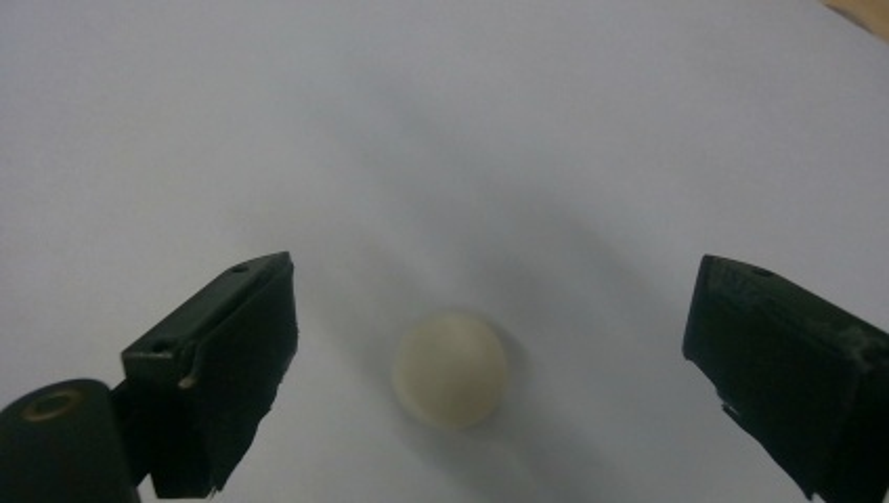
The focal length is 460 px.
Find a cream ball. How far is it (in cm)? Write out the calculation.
Location: (451, 369)
Edges: (449, 311), (449, 428)
Apparent span = 428 - 311 = 117 px
Real span ≈ 4.5 cm
Depth = focal length · real span / apparent span = 460 · 4.5 / 117 = 17.7 cm
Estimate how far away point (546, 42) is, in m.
0.236
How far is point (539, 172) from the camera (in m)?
0.211
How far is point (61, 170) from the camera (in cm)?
19.8
